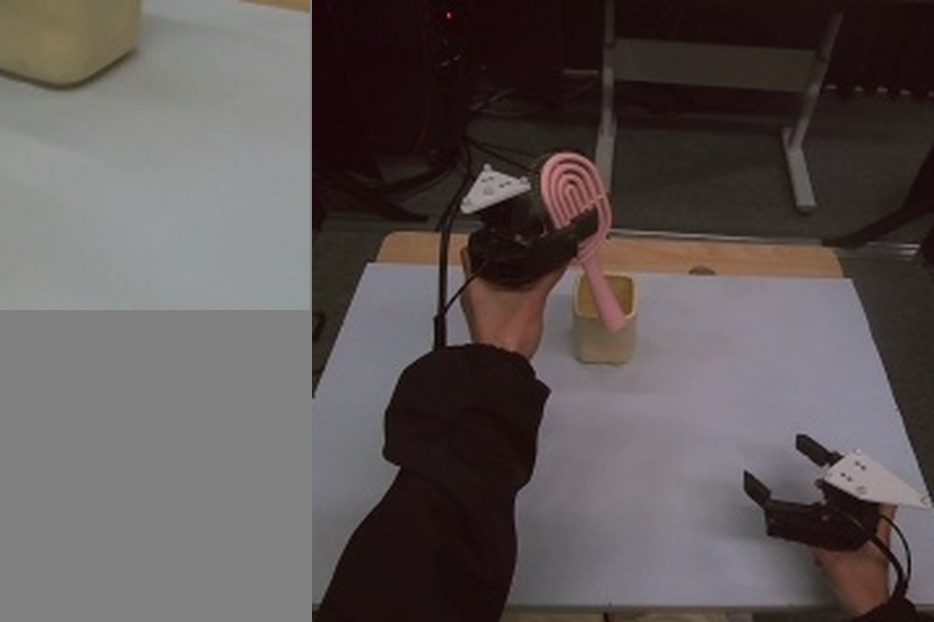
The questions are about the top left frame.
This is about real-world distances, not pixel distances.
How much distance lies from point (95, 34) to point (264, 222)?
5.92 inches

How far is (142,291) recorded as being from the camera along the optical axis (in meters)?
0.209

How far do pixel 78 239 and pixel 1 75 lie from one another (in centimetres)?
16.3

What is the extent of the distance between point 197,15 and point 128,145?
18.1 centimetres

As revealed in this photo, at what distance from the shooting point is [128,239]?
0.234 m

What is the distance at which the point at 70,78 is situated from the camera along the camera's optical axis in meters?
0.337

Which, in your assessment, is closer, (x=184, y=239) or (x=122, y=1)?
(x=184, y=239)

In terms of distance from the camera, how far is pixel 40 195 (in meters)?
0.258

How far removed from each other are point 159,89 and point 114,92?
2.5 centimetres

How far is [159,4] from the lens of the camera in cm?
46.2

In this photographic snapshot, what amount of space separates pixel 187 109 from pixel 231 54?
0.076m

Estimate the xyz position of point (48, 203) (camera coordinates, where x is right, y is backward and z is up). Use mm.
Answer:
(-46, -253, -21)

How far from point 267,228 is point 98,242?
67 millimetres

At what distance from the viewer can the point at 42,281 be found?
0.701 feet

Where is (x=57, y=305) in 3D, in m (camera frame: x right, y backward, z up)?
(-0.034, -0.203, -0.052)

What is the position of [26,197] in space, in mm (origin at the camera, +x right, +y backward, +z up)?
(-56, -256, -19)

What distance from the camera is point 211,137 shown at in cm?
30.0

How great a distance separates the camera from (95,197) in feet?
0.842

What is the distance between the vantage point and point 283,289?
0.697 feet
